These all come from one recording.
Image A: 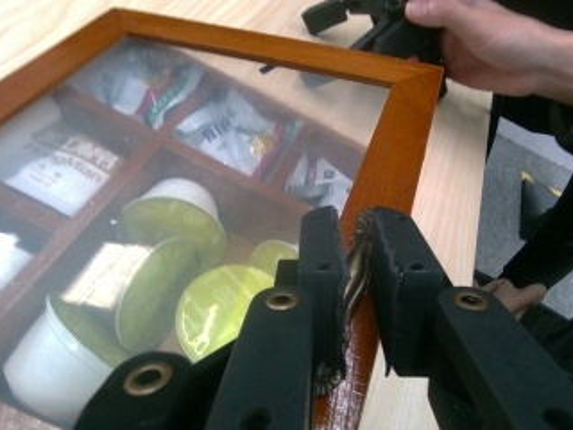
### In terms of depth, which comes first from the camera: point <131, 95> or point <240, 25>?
Point <131, 95>

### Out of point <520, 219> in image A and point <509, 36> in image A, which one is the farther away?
Point <520, 219> in image A

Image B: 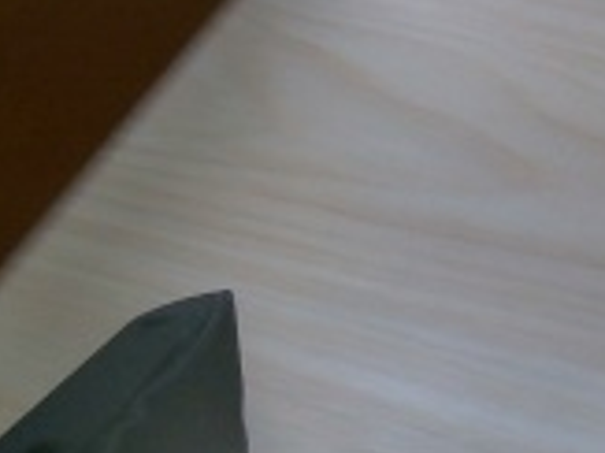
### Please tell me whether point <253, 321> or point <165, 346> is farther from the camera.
Point <253, 321>

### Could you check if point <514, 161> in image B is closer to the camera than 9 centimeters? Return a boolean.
False

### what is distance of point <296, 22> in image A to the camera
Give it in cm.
Approximately 40 centimeters

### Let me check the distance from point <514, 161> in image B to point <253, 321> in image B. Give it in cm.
Approximately 6 centimeters

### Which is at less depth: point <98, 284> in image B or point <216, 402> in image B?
Point <216, 402> in image B

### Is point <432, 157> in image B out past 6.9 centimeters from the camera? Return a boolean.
True

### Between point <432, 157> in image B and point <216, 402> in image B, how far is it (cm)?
Approximately 8 centimeters

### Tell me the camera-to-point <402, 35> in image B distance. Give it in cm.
Approximately 18 centimeters

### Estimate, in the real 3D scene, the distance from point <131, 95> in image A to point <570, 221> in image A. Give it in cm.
Approximately 43 centimeters

